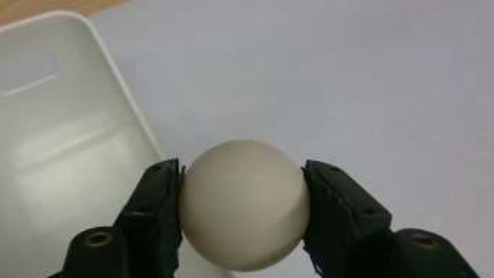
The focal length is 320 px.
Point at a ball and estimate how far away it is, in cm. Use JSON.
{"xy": [244, 201], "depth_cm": 8.2}
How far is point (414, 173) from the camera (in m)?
0.262
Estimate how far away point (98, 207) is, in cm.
23.5
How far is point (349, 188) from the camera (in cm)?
8.3
